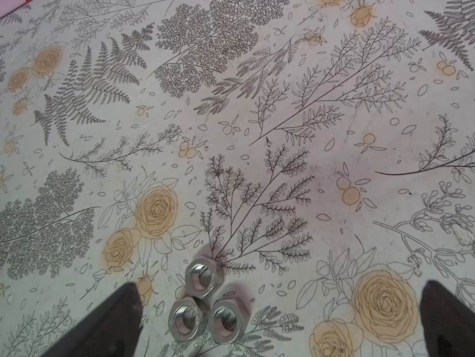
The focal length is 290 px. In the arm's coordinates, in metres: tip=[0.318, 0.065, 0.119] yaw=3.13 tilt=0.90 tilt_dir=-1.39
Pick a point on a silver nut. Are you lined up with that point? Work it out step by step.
Silver nut: at (204, 271)
Going straight down, the gripper lands at: (321, 286)
Error right in the image ≈ -0.084 m
Error up in the image ≈ 0.008 m
Image right, in the arm's axes = (cos(yaw), sin(yaw)) = (cos(3.13), sin(3.13)) = (-1.000, 0.012)
Image up, in the arm's axes = (-sin(yaw), cos(yaw)) = (-0.012, -1.000)
Move = error right × image right + error up × image up = -0.084 × (-1.000, 0.012) + 0.008 × (-0.012, -1.000) = (0.084, -0.009) m
Target = tip + move = (0.318, 0.065) + (0.084, -0.009) = (0.402, 0.056) m
Length of the move = √(0.084² + (-0.009)²) = 0.084 m
Lined up (within 0.02 m)? 0.084 ≥ 0.02, so no
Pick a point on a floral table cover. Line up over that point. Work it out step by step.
Floral table cover: at (332, 91)
Going straight down, the gripper lands at: (321, 286)
Error right in the image ≈ 0.017 m
Error up in the image ≈ 0.136 m
Image right, in the arm's axes = (cos(yaw), sin(yaw)) = (cos(3.13), sin(3.13)) = (-1.000, 0.012)
Image up, in the arm's axes = (-sin(yaw), cos(yaw)) = (-0.012, -1.000)
Move = error right × image right + error up × image up = 0.017 × (-1.000, 0.012) + 0.136 × (-0.012, -1.000) = (-0.019, -0.136) m
Target = tip + move = (0.318, 0.065) + (-0.019, -0.136) = (0.299, -0.071) m
Length of the move = √((-0.019)² + (-0.136)²) = 0.137 m
Lined up to begin with (within 0.02 m)? 0.137 ≥ 0.02, so no
